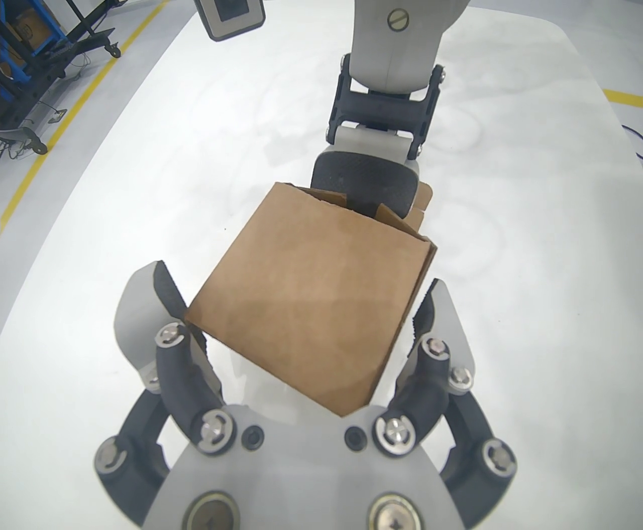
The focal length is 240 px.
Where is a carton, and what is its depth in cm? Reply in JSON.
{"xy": [311, 301], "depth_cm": 9.6}
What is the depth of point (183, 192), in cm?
22.9
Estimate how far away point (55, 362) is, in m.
0.178
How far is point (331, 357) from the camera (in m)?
0.088
